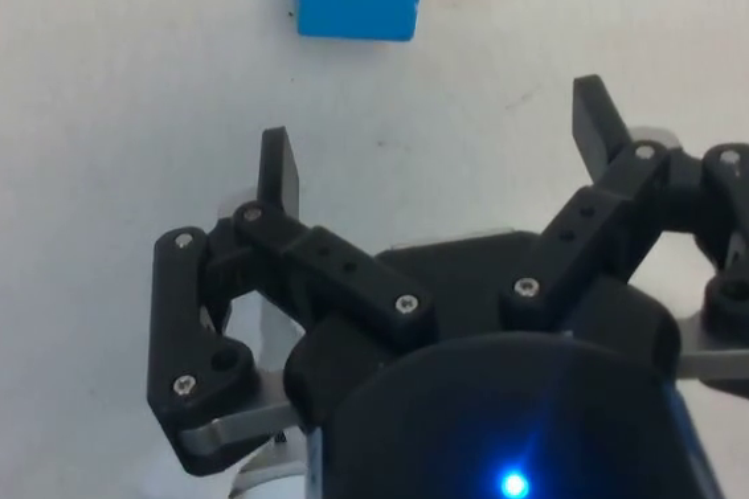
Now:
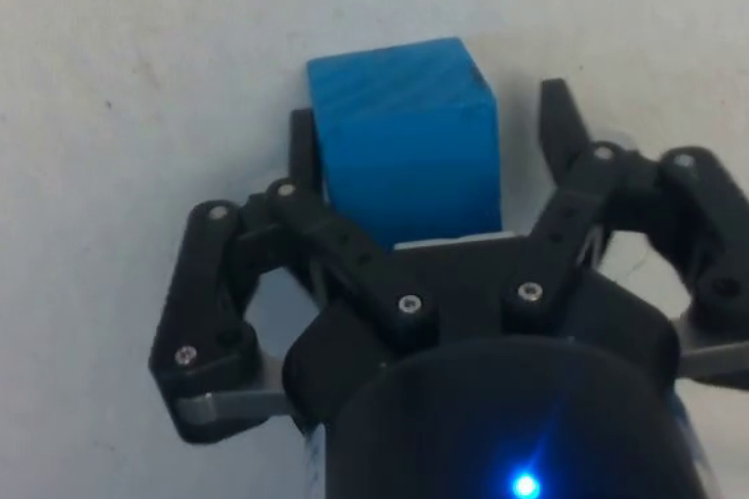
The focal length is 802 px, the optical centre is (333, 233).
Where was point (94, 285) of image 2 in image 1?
[115, 35]
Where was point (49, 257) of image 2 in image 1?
[85, 4]
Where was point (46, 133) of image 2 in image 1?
out of view
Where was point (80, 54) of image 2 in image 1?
out of view
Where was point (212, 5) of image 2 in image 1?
out of view
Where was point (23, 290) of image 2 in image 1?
[58, 28]
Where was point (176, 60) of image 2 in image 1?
out of view
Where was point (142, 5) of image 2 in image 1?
out of view
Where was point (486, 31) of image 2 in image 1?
out of view
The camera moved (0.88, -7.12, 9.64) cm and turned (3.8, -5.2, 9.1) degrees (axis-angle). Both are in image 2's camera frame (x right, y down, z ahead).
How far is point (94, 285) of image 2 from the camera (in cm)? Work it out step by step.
Match in image 1: (115, 35)
Lens distortion: small
With the camera's turn undone = (115, 35) rotated by (-3.8, 5.2, -9.1) degrees = (170, 124)
Parallax in y = 124 − 285 = -161 px
Pixels from centre = 124 − 233 = -109 px
Depth = (focal length × move down − pixels from centre × move ahead) ÷ parallax = (802 × (-7.12) − (-109) × 9.64) ÷ (-161) = (-5710.24 − (-1050.76)) ÷ (-161) = -4659.48 ÷ (-161) = 28.9 cm
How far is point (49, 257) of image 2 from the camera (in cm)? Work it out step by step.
Match in image 1: (85, 4)
Lens distortion: small
With the camera's turn undone = (85, 4) rotated by (-3.8, 5.2, -9.1) degrees = (138, 100)
Parallax in y = 100 − 257 = -157 px
Pixels from centre = 100 − 233 = -133 px
Depth = (focal length × move down − pixels from centre × move ahead) ÷ parallax = (802 × (-7.12) − (-133) × 9.64) ÷ (-157) = (-5710.24 − (-1282.12)) ÷ (-157) = -4428.12 ÷ (-157) = 28.2 cm
